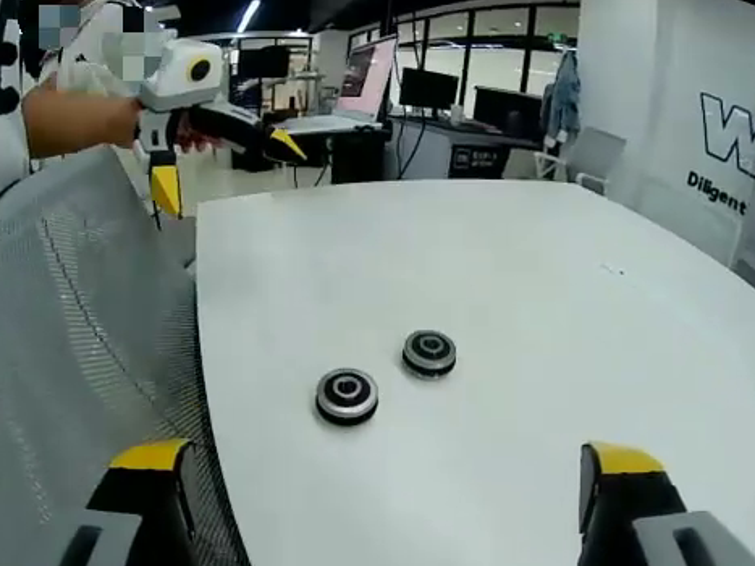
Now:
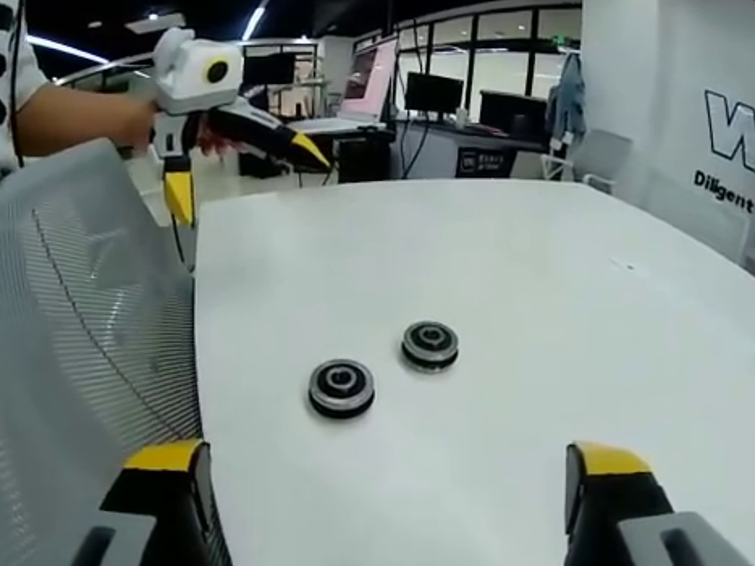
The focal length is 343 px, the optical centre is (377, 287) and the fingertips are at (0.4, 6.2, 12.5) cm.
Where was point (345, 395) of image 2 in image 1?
[350, 403]
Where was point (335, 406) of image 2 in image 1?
[341, 414]
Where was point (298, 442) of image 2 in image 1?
[307, 449]
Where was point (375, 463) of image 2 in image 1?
[382, 469]
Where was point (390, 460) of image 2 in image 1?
[395, 465]
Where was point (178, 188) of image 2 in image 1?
[165, 181]
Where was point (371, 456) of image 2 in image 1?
[377, 463]
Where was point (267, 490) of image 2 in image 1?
[280, 495]
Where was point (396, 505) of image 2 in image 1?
[402, 507]
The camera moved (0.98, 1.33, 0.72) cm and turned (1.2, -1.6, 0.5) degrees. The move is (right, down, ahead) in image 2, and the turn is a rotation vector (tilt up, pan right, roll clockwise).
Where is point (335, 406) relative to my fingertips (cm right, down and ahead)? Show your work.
Same point in image 1: (341, 414)
Lens distortion: small
Without the rotation = (341, 414) rotated by (-1.2, 1.6, -0.5) degrees = (352, 422)
Parallax in x = 352 - 335 = 17 px
Pixels from centre = 352 - 377 = -25 px
Depth = (focal length * move right - pixels from centre * move ahead) / parallax = (343 * 0.98 - (-25) * 0.72) / 17 = (336.14 - (-18)) / 17 = 354.14 / 17 = 20.8 cm
Right of the camera ~ -2.7 cm
Down from the camera ~ 7.6 cm
Offset = (right, down, depth) - fingertips = (-2.7, 7.6, 20.8) - (0.4, 6.2, 12.5) = (-3.1, 1.4, 8.3) cm
Between the fingers? no
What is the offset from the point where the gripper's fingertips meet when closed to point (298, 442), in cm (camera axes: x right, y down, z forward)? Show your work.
Same point in image 1: (307, 449)
Lens distortion: large, but it mostly cancels out here
Without the rotation = (307, 449) rotated by (-1.2, 1.6, -0.5) degrees = (318, 458)
Parallax in x = 318 - 298 = 20 px
Pixels from centre = 318 - 377 = -59 px
Depth = (focal length * move right - pixels from centre * move ahead) / parallax = (343 * 0.98 - (-59) * 0.72) / 20 = (336.14 - (-42.48)) / 20 = 378.62 / 20 = 18.9 cm
Right of the camera ~ -4.8 cm
Down from the camera ~ 9.4 cm
Offset = (right, down, depth) - fingertips = (-4.8, 9.4, 18.9) - (0.4, 6.2, 12.5) = (-5.2, 3.2, 6.4) cm
Between the fingers? no
